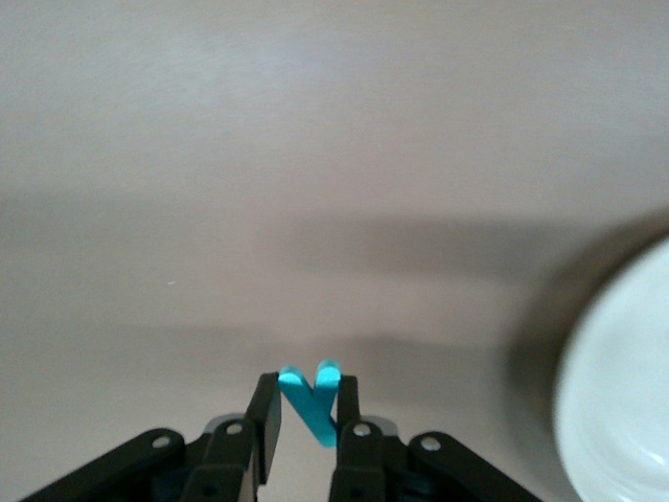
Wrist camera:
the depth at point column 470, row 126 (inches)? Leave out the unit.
7.8
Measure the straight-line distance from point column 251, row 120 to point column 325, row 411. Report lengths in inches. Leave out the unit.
5.6
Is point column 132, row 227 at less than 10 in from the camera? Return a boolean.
True
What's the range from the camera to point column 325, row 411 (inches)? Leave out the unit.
5.9
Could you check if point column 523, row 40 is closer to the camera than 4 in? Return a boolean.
False
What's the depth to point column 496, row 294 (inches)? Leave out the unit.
8.5
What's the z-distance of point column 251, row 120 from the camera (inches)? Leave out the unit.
8.0
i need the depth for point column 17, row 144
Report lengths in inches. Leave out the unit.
8.3
